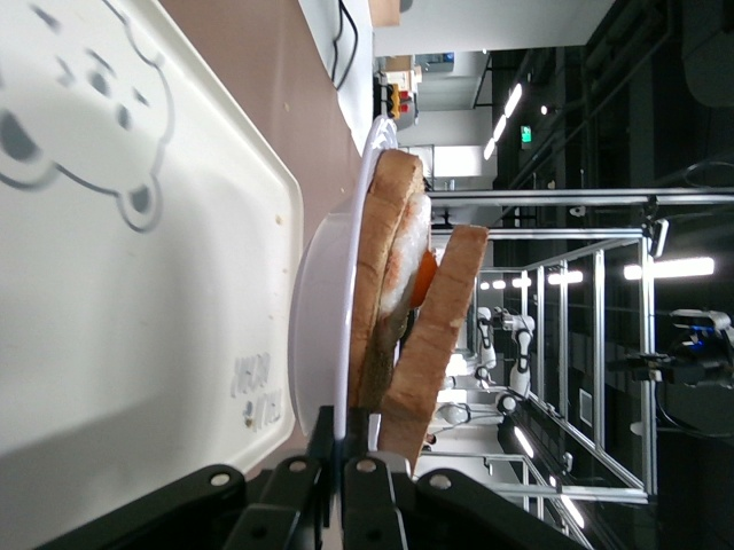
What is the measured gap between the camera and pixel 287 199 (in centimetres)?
47.6

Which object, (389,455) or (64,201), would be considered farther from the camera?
(64,201)

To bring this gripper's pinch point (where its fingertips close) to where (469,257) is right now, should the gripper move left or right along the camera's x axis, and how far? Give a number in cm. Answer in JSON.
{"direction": "right", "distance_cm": 5.4}

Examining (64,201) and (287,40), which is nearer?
(64,201)

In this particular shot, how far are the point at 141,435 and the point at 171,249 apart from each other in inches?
3.98

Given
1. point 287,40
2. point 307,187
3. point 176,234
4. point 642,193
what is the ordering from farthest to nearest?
point 642,193 > point 307,187 > point 287,40 > point 176,234

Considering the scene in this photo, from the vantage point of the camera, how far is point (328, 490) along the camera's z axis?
132 millimetres

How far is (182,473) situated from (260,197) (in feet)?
0.758

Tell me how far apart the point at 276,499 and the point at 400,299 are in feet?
0.345

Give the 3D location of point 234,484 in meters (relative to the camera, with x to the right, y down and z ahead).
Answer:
(-0.033, 0.050, 0.107)

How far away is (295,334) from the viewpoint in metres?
0.169

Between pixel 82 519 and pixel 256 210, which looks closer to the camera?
pixel 82 519

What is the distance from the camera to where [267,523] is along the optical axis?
0.088 metres

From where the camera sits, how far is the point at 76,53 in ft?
0.596

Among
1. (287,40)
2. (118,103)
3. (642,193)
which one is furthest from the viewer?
(642,193)

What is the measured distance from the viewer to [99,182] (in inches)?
7.66

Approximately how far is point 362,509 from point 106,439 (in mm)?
159

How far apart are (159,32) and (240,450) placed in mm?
292

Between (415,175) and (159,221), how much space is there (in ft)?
0.470

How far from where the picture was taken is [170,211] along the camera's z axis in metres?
0.252

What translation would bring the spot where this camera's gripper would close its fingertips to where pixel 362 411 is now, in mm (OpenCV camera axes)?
(8, -17, -10)

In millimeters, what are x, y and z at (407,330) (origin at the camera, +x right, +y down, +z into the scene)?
(17, 23, 203)

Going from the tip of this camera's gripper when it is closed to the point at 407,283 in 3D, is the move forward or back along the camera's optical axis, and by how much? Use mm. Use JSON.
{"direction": "forward", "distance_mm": 30}

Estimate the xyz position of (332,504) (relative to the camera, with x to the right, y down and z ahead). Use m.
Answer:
(-0.012, 0.069, 0.136)

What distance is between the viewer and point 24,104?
0.158 m

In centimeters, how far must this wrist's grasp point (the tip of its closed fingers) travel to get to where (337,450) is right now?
2.9

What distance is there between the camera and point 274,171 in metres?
0.430
